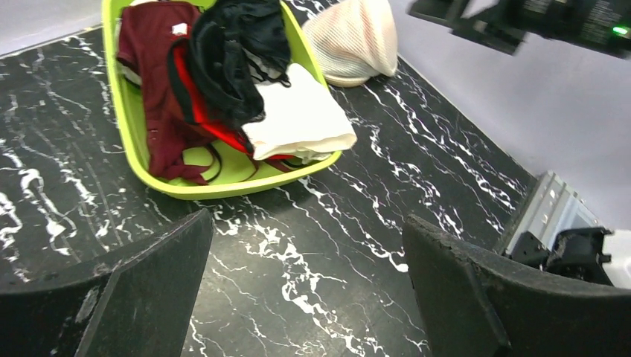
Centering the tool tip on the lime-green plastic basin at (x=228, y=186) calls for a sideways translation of 0.090 m left.
